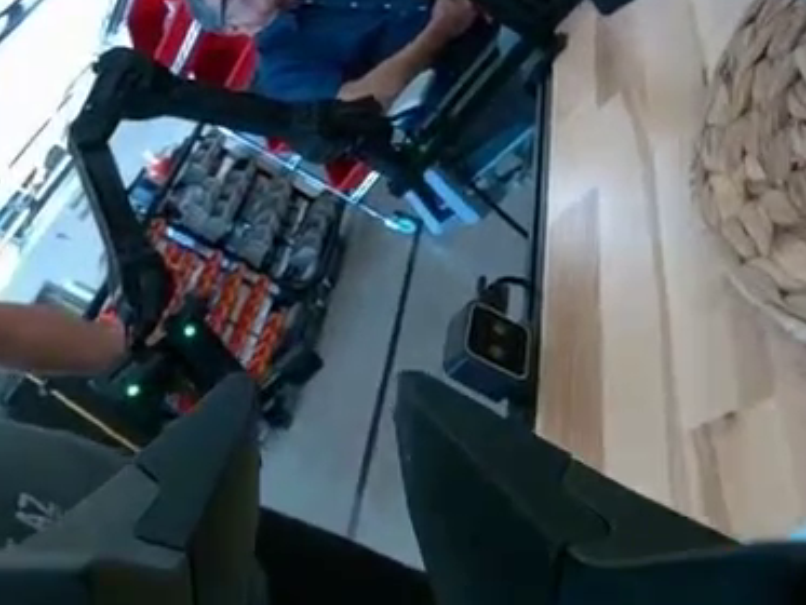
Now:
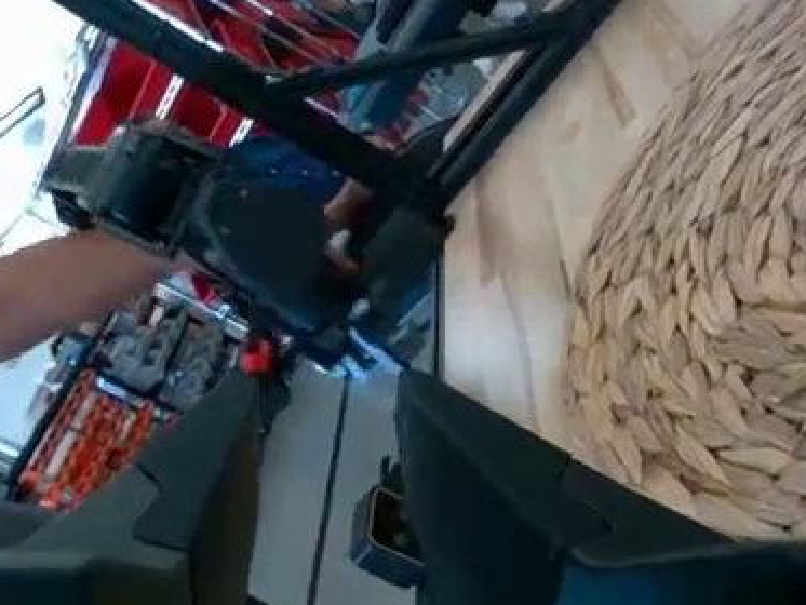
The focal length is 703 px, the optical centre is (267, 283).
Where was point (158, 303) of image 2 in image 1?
[227, 155]
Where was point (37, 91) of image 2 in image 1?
out of view
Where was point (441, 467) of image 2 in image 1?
on the gripper
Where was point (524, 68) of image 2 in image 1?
out of view
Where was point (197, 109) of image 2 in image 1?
out of view
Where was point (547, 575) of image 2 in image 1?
on the gripper
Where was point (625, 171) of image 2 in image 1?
out of view
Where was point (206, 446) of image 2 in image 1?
on the gripper
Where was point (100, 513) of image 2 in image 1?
on the gripper
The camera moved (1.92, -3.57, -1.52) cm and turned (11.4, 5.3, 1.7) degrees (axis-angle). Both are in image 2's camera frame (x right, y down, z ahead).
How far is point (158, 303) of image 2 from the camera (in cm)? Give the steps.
In image 1: (227, 155)
Lens distortion: small
With the camera's turn undone = (227, 155) rotated by (-11.4, -5.3, -1.7) degrees = (160, 298)
Shift in y = 298 - 303 = -5 px, too small to triangulate
Depth by eye ≈ 361.9 cm
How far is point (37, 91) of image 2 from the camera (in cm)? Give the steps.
In image 1: out of view, so can't triangulate
Depth by eye ≈ 362.4 cm
